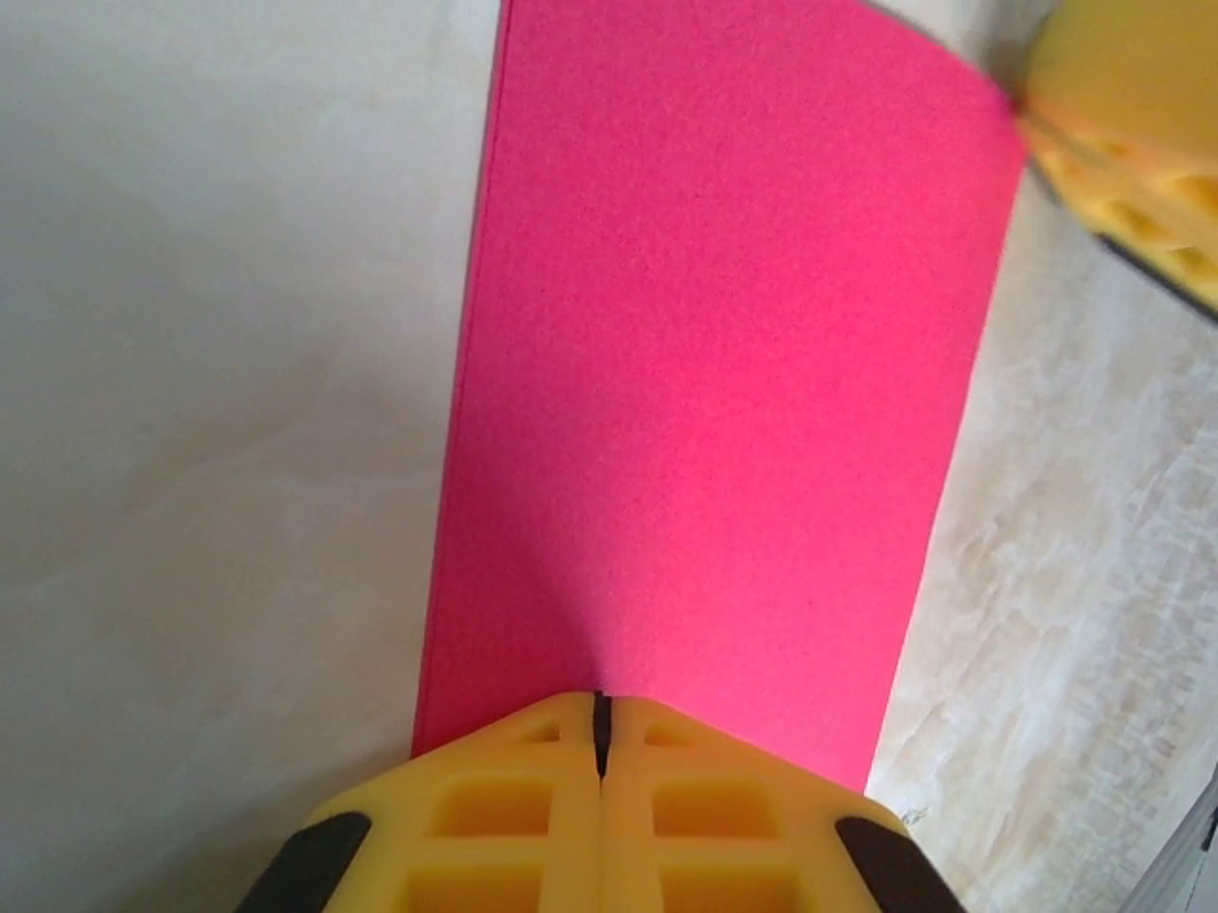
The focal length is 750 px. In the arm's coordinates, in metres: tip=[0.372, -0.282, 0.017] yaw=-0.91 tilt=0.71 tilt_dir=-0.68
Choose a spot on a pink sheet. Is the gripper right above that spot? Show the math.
Pink sheet: at (746, 200)
Spot straight below the gripper: (589, 725)
Gap right in the picture ~ 0.022 m
Gap up in the picture ~ 0.064 m
Picture right, in the arm's axes = (cos(yaw), sin(yaw)) = (cos(-0.91), sin(-0.91)) = (0.614, -0.790)
Picture up, in the arm's axes = (-sin(yaw), cos(yaw)) = (0.790, 0.614)
Move = gap right * picture right + gap up * picture up = 0.022 * (0.614, -0.790) + 0.064 * (0.790, 0.614) = (0.064, 0.022) m
Target = tip + move = (0.372, -0.282) + (0.064, 0.022) = (0.436, -0.260) m
Length of the move = sqrt(0.064**2 + 0.022**2) = 0.068 m
Lined up (within 0.02 m)? 0.068 >= 0.02, so no
